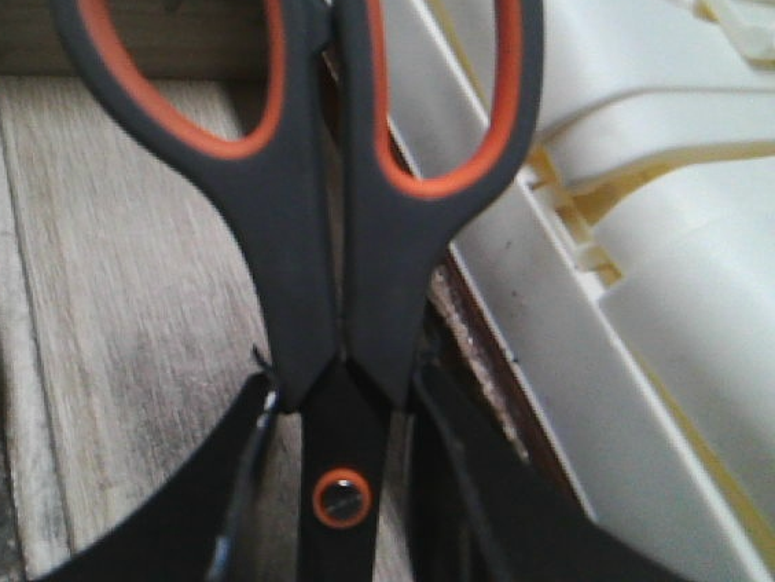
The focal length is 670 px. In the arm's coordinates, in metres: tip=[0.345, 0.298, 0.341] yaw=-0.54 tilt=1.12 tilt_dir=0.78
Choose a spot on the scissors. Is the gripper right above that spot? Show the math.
Scissors: at (349, 368)
Spot straight below the gripper: (344, 420)
Error right in the image: about -0.008 m
Error up in the image: about -0.002 m
Image right, in the arm's axes = (cos(yaw), sin(yaw)) = (cos(-0.54), sin(-0.54)) = (0.858, -0.514)
Image up, in the arm's axes = (-sin(yaw), cos(yaw)) = (0.514, 0.858)
Move = error right * image right + error up * image up = -0.008 * (0.858, -0.514) + (-0.002) * (0.514, 0.858) = (-0.008, 0.002) m
Goal = tip + move = (0.345, 0.298) + (-0.008, 0.002) = (0.337, 0.300) m
Length of the move = sqrt((-0.008)^2 + 0.002^2) = 0.008 m
Lined up (within 0.02 m)? 0.008 < 0.02, so yes
